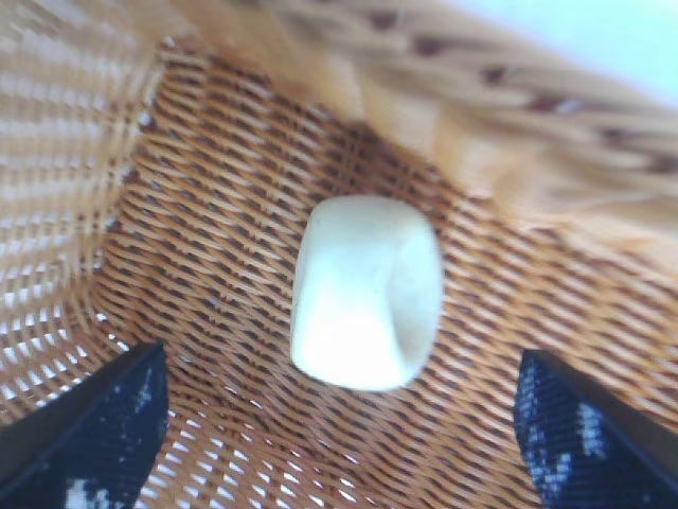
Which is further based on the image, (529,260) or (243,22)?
(529,260)

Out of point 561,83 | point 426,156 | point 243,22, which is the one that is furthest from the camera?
point 426,156

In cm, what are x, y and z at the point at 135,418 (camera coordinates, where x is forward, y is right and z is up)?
(10.3, -3.9, -3.3)

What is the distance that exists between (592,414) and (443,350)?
0.108m

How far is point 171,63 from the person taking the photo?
0.623 feet

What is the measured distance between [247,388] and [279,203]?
0.251ft

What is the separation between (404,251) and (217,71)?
92 mm

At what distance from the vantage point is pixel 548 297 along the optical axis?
18.8cm

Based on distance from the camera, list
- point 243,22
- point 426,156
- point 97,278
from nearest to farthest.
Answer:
point 243,22 → point 426,156 → point 97,278

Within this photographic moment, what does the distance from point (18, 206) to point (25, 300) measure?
41mm

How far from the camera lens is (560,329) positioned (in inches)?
7.46

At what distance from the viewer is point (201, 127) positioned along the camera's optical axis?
0.195m

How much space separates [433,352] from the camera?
198 mm

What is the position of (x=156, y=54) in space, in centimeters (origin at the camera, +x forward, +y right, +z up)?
(18.6, -6.3, 6.4)

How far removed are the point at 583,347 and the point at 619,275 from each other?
2.8 cm

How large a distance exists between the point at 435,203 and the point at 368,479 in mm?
112

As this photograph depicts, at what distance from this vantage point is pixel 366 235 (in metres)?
0.156

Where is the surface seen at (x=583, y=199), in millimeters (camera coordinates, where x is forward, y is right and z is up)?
(136, 60, 11)

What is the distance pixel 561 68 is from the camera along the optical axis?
0.102 meters

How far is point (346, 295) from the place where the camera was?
151 millimetres

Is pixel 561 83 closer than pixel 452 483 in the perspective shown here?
Yes

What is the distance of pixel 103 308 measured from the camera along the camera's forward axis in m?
0.219

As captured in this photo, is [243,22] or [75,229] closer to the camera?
[243,22]
